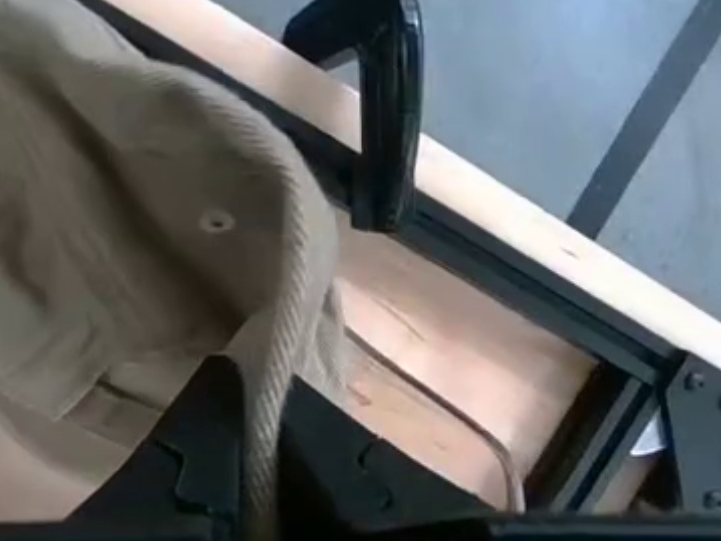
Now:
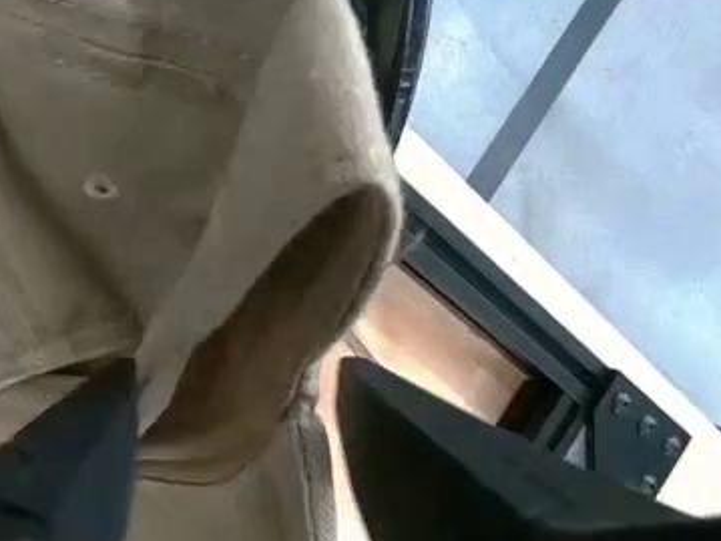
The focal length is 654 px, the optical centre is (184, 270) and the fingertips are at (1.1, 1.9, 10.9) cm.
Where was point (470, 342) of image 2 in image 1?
[531, 335]
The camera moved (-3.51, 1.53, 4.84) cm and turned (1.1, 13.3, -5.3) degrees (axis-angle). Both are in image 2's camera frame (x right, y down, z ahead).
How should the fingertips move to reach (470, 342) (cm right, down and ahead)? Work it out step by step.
Same point in image 1: (531, 335)
Lens distortion: small
With the camera's turn undone = (531, 335) rotated by (-1.1, -13.3, 5.3) degrees = (349, 364)
Disparity in x = 349 − 470 = -121 px
Pixels from centre = 349 − 184 = 165 px
Depth = (focal length × move right − pixels from centre × move ahead) ÷ disparity = (654 × (-3.51) − 165 × 4.84) ÷ (-121) = (-2295.54 − 798.6) ÷ (-121) = -3094.14 ÷ (-121) = 25.6 cm
Right of the camera = (x − centre x) × depth ÷ focal length = (470 − 184) × 25.6 ÷ 654 = 11.2 cm
Down from the camera = (y − centre y) × depth ÷ focal length = (342 − 270) × 25.6 ÷ 654 = 2.8 cm
From the fingertips = (right, down, depth) − fingertips = (11.2, 2.8, 25.6) − (1.1, 1.9, 10.9) = (10.1, 0.9, 14.7) cm
If I closed now, would that point be between the fingertips? no
